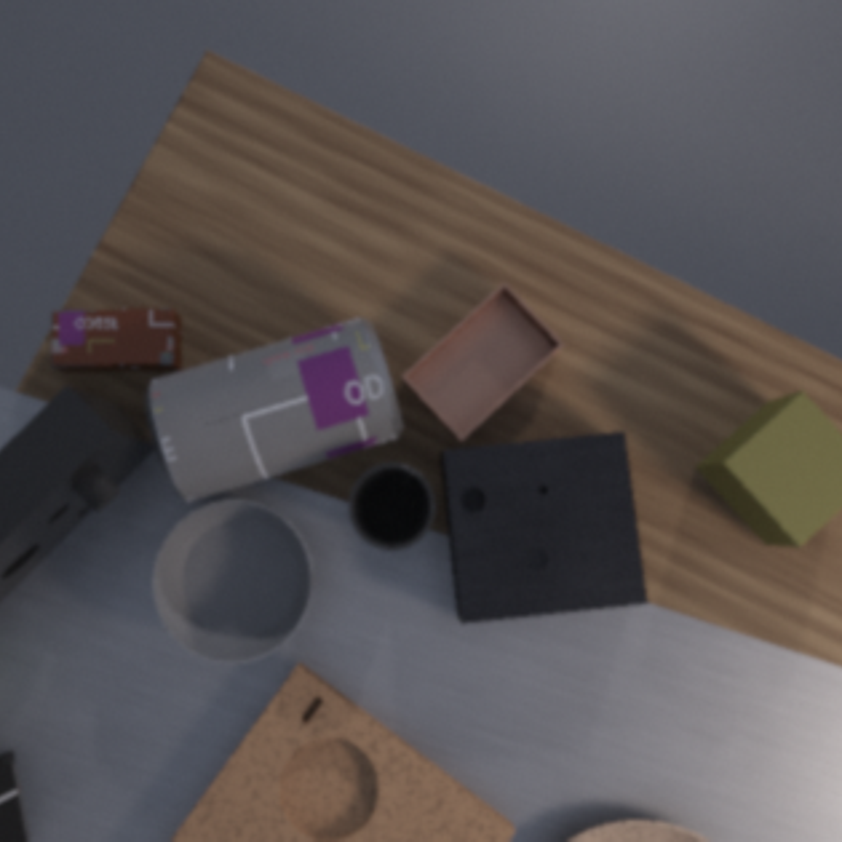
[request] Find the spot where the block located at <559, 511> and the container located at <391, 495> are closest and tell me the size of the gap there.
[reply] about 8 mm
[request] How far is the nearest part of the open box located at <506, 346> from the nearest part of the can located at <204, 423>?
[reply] about 8 mm
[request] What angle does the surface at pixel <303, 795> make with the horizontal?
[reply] about 0 degrees
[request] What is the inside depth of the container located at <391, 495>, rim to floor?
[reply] about 60 mm
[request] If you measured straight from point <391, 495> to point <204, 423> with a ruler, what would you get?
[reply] about 117 mm
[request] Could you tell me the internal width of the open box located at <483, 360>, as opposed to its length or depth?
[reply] about 43 mm
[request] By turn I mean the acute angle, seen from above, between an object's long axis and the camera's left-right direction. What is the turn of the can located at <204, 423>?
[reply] about 17 degrees
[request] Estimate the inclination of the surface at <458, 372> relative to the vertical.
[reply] about 90 degrees
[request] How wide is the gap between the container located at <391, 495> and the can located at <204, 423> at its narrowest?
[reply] about 12 mm
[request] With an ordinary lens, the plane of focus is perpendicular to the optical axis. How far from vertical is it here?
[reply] about 85 degrees
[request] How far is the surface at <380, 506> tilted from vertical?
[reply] about 90 degrees
